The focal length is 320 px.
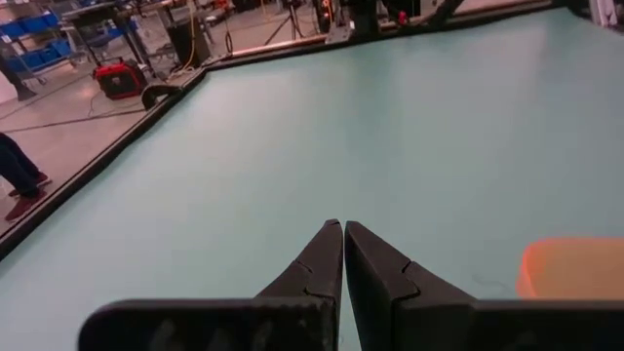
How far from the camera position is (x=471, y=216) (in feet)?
0.86

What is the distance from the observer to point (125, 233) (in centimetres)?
33.4

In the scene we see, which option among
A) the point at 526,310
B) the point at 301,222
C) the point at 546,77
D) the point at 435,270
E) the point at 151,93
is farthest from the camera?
the point at 151,93

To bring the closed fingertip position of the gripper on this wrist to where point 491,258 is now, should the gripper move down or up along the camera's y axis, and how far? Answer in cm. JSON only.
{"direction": "down", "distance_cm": 3.9}

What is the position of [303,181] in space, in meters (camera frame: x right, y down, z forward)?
(-0.012, 0.004, 0.347)

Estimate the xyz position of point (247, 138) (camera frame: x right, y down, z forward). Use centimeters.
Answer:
(-9.8, -5.7, 45.7)

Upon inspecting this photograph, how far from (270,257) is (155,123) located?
0.44 metres

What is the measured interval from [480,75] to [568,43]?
0.18m

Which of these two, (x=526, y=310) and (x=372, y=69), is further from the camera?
(x=372, y=69)

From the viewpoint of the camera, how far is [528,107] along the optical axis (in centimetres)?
38.1

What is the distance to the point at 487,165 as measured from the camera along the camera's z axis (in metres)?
0.31

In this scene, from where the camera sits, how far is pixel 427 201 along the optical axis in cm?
28.7

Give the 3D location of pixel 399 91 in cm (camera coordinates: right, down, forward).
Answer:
(13.1, -13.5, 48.9)

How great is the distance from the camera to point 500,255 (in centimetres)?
22.7

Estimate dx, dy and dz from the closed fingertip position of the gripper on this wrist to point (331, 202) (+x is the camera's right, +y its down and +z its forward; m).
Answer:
(0.006, 0.005, 0.201)

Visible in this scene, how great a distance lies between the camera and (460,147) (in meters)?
0.34

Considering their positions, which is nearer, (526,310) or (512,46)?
(526,310)

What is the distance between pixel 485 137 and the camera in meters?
0.35

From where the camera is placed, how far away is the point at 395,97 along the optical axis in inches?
18.74

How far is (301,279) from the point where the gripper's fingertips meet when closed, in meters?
0.05

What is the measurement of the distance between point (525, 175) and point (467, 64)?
0.31 metres

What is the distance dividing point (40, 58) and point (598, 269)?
16.232 ft

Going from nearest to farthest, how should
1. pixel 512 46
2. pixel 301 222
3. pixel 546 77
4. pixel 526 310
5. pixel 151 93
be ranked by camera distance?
1. pixel 526 310
2. pixel 301 222
3. pixel 546 77
4. pixel 512 46
5. pixel 151 93

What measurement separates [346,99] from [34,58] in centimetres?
462.8

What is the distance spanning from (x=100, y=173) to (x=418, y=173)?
440mm

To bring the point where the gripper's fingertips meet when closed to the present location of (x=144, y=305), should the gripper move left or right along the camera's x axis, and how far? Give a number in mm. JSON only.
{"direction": "left", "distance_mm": 29}

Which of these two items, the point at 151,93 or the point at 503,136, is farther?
the point at 151,93
